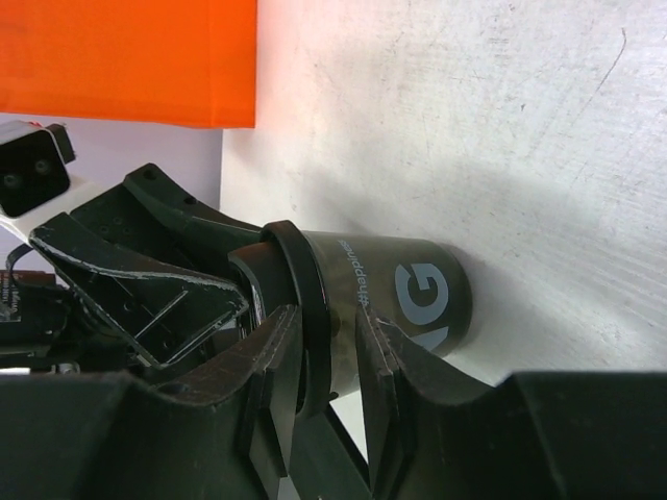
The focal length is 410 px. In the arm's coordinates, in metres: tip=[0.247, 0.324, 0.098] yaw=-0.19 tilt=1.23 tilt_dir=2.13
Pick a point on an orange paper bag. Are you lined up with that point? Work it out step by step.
Orange paper bag: at (168, 61)
Spot straight below the gripper: (502, 278)
Offset right in the image ≈ -0.345 m
Offset up in the image ≈ 0.184 m
Image right, in the arm's axes = (cos(yaw), sin(yaw)) = (cos(-0.19), sin(-0.19)) = (0.982, -0.189)
Image up, in the arm's axes = (-sin(yaw), cos(yaw)) = (0.189, 0.982)
Move = offset right × image right + offset up × image up = -0.345 × (0.982, -0.189) + 0.184 × (0.189, 0.982) = (-0.304, 0.246) m
Goal = tip + move = (0.247, 0.324) + (-0.304, 0.246) = (-0.057, 0.570) m
Length of the move = √((-0.304)² + 0.246²) = 0.391 m
Lined up (within 0.02 m)? 0.391 ≥ 0.02, so no
